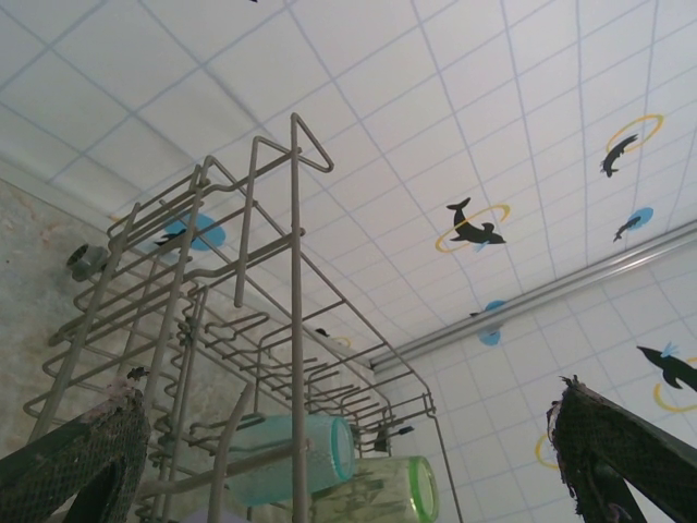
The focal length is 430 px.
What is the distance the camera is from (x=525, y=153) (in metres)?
0.566

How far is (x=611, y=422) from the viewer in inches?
3.00

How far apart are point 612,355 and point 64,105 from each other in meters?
0.956

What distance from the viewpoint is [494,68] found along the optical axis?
1.461ft

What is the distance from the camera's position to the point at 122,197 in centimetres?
46.6

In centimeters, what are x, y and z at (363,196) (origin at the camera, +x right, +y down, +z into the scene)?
(2.1, -8.8, 56.1)

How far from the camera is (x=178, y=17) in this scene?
13.16 inches

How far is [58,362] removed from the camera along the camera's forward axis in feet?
1.099

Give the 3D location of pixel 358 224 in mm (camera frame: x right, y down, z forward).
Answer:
(16, -55, 606)

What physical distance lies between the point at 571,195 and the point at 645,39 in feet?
0.826

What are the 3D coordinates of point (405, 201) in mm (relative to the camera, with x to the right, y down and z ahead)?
(80, -86, 588)

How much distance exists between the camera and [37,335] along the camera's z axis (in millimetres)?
329

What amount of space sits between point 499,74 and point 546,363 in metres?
0.646

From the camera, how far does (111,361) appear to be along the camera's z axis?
37.5cm

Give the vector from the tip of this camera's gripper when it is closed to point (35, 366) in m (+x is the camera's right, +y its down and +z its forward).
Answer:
(-0.236, 0.045, 0.223)

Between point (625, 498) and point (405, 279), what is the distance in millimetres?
687

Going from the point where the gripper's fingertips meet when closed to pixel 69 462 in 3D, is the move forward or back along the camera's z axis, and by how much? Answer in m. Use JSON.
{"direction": "back", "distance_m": 0.026}

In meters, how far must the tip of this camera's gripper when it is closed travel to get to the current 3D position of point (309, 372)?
0.619

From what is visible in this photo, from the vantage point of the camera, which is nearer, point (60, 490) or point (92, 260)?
point (60, 490)

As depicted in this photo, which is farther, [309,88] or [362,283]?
[362,283]

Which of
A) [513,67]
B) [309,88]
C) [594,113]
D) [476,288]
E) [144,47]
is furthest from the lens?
[476,288]

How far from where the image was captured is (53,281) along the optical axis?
1.189 feet

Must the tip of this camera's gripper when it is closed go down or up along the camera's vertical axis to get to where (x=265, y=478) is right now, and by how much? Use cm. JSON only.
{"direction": "down", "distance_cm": 15.5}

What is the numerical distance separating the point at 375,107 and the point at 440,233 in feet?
0.913

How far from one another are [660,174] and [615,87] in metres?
0.265

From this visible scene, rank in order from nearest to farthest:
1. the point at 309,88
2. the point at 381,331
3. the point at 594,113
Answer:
the point at 309,88 < the point at 594,113 < the point at 381,331

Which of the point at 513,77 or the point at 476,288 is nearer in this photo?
the point at 513,77
